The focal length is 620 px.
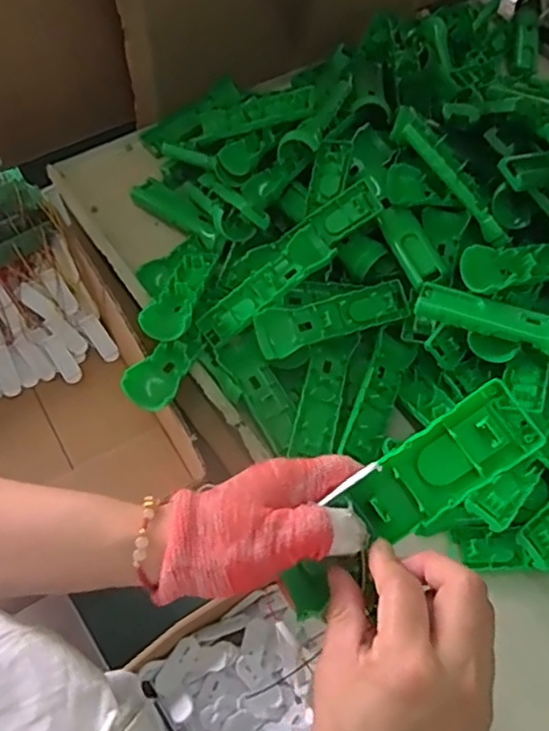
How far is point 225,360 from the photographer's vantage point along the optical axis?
63.4 centimetres

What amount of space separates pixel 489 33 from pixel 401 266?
0.502m

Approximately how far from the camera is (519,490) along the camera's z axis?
54.8 centimetres

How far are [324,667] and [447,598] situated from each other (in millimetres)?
63

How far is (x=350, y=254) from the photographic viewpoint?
2.176ft

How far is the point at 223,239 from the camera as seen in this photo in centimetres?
70.8

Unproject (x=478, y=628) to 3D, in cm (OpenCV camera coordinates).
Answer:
(8.6, 11.1, 25.8)

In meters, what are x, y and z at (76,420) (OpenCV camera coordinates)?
(-0.206, 0.058, 0.659)

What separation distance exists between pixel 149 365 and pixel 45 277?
0.622 feet

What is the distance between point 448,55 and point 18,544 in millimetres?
842

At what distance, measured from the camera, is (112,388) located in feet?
2.206

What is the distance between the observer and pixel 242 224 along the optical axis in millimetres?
694

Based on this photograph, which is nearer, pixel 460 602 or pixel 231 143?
pixel 460 602

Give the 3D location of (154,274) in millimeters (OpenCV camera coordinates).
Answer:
(-135, -103, 716)

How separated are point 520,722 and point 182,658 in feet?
0.949

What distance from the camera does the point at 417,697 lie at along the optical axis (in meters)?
0.235

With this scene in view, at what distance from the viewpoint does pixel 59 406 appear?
0.661 meters

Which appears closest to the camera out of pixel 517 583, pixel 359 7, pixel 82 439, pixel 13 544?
pixel 13 544

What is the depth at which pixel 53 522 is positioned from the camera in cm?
30.3

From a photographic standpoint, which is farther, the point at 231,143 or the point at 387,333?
the point at 231,143

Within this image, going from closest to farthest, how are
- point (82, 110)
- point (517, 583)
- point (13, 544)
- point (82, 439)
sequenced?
1. point (13, 544)
2. point (517, 583)
3. point (82, 439)
4. point (82, 110)

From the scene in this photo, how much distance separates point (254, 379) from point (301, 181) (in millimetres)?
235

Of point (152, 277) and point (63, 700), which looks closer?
point (63, 700)
